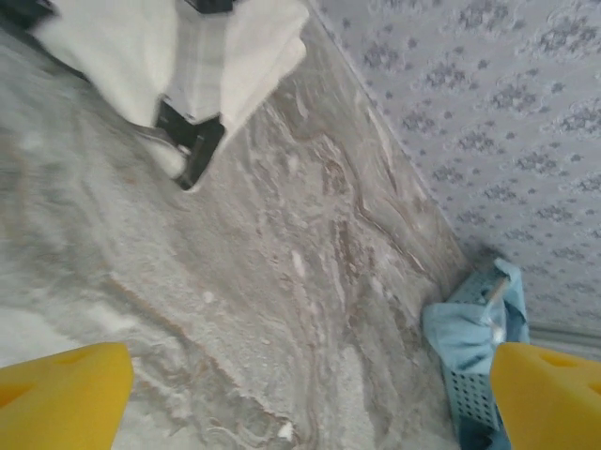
<question>Verify: the point at [222, 431] has smaller depth from the camera than the point at [374, 106].</question>
<answer>yep</answer>
<question>Which is closest to the camera between the point at [474, 190] and the point at [187, 417]?</question>
<answer>the point at [187, 417]</answer>
<question>how about the point at [467, 314], is it farther than 30cm from the camera</question>
<answer>yep</answer>
<question>The point at [180, 309] or the point at [379, 373], which one's closer?</question>
<answer>the point at [180, 309]</answer>
<question>Give the 3D distance separating the point at [474, 190] and the point at [374, 106]. (Unit: cm)</question>
<answer>23.0cm</answer>
